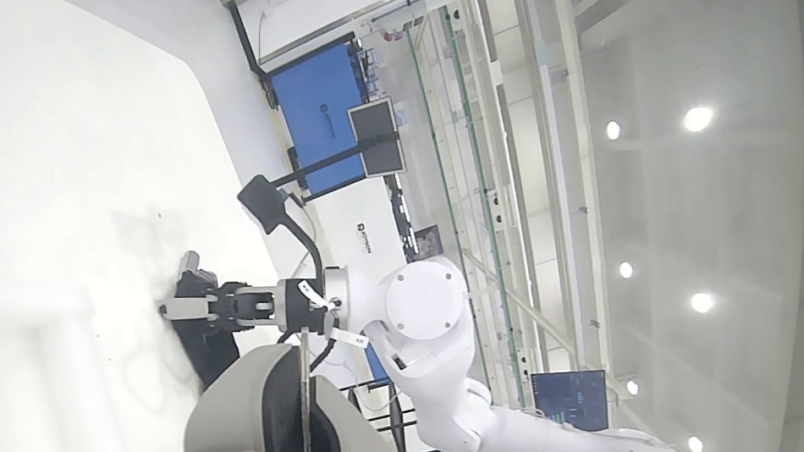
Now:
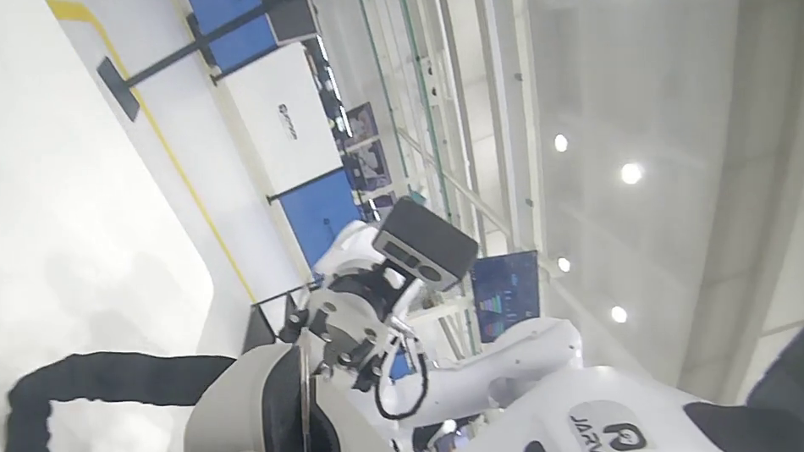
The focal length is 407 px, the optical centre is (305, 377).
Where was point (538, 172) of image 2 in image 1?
[604, 295]
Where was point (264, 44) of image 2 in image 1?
[352, 175]
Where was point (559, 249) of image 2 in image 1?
[627, 371]
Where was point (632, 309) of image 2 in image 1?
[709, 440]
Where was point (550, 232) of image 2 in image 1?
[617, 354]
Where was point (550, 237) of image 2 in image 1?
[617, 359]
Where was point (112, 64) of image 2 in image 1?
hidden
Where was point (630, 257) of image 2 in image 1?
[705, 385]
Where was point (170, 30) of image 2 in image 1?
[273, 158]
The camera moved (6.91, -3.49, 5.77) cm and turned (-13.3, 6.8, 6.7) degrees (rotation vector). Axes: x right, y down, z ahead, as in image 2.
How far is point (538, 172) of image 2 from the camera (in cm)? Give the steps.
Same point in image 1: (604, 295)
Lens distortion: too large to triangulate
Depth ~ 493.8 cm
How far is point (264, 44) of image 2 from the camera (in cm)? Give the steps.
Same point in image 1: (352, 175)
Lens distortion: too large to triangulate
Depth ~ 348.3 cm
